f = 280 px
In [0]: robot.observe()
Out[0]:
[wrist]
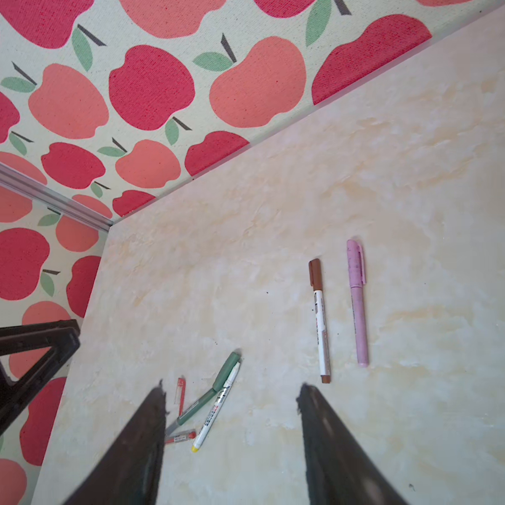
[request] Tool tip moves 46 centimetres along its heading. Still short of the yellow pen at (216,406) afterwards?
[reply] no
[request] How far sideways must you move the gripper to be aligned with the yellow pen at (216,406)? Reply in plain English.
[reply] I'd say 1.8 centimetres to the left.
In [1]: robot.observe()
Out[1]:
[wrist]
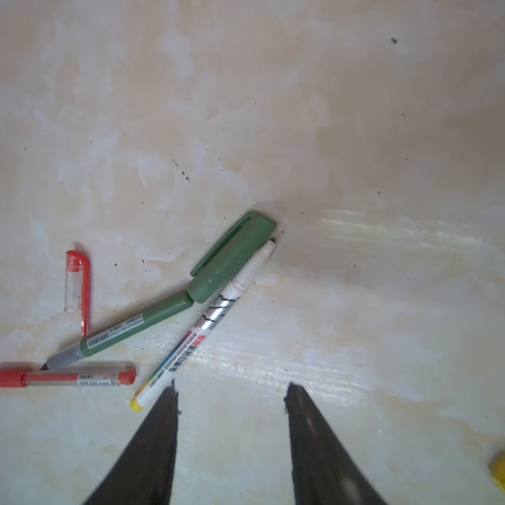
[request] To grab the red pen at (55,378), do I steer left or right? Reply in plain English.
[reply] Left, judging by the image.
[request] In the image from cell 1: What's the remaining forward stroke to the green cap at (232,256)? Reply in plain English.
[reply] Looks like 6.7 centimetres.
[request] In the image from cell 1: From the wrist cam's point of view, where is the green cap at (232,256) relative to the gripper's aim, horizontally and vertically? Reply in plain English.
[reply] Shift 0.2 centimetres to the right and 1.4 centimetres up.
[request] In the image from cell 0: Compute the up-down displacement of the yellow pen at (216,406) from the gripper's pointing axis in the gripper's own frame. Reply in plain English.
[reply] I'd say 28.5 centimetres down.
